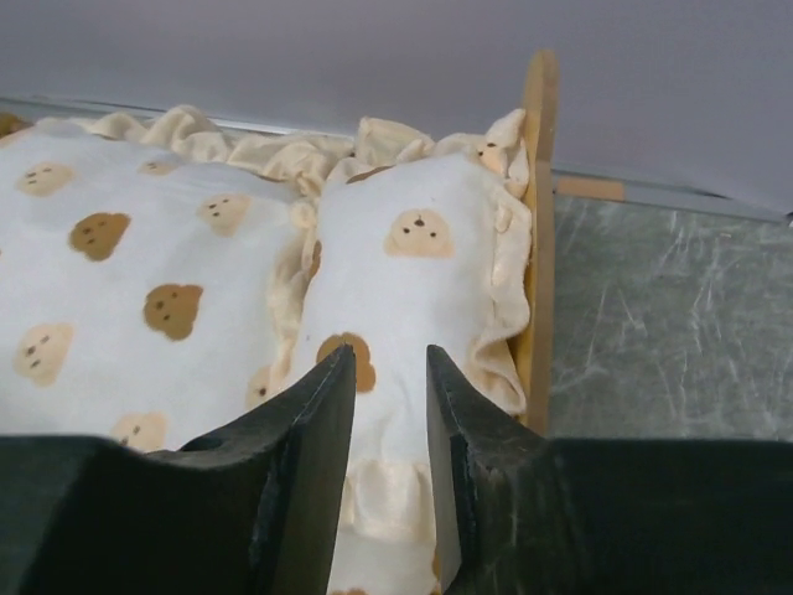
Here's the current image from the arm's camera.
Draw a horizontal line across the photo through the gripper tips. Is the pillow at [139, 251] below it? no
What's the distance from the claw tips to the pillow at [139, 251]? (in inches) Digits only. 10
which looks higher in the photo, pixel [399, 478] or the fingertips the fingertips
